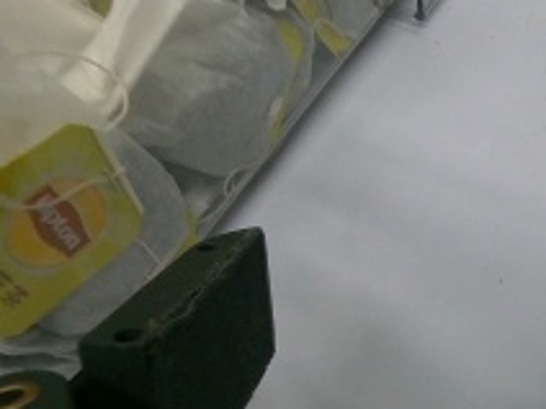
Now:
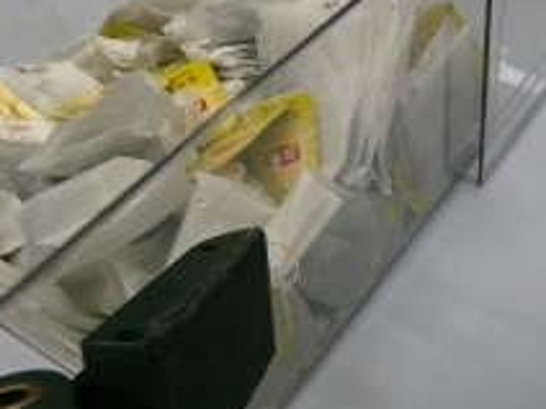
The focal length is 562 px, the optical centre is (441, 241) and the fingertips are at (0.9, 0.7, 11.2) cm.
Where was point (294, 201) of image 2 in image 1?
[119, 1]
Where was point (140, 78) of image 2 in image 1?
out of view
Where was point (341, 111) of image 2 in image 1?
out of view
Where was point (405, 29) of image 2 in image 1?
out of view
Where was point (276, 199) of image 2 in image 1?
[103, 11]
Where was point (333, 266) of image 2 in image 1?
[202, 112]
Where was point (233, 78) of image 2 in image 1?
out of view
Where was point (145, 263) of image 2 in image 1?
out of view
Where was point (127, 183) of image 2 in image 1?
out of view
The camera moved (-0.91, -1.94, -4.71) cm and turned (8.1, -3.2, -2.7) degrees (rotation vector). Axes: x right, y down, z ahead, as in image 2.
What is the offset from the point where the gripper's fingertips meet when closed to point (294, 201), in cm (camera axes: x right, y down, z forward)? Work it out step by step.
Same point in image 1: (119, 1)
Lens distortion: small
With the camera's turn undone = (119, 1) rotated by (-8.1, 3.2, 2.7) degrees = (183, 83)
Shift in y = 83 − 201 = -118 px
Pixels from centre = 83 − 241 = -158 px
Depth = (focal length × move down − pixels from centre × move ahead) / shift = (562 × (-1.94) − (-158) × (-4.71)) / (-118) = (-1090.28 − 744.18) / (-118) = -1834.46 / (-118) = 15.5 cm
Right of the camera = (x − centre x) × depth / focal length = (294 − 441) × 15.5 / 562 = -4.1 cm
Down from the camera = (y − centre y) × depth / focal length = (201 − 241) × 15.5 / 562 = -1.1 cm
Offset = (right, down, depth) − fingertips = (-4.1, -1.1, 15.5) − (0.9, 0.7, 11.2) = (-5.0, -1.8, 4.3) cm
If I closed now, would that point be between the fingertips? no
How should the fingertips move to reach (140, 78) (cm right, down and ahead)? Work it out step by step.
Same point in image 1: out of view, so can't triangulate
Depth by eye ≈ 14.5 cm
Right of the camera ≈ -7.9 cm
Down from the camera ≈ -4.3 cm
Offset = (right, down, depth) − fingertips = (-7.9, -4.3, 14.5) − (0.9, 0.7, 11.2) = (-8.8, -5.0, 3.3) cm
If I closed now, would that point be between the fingertips? no
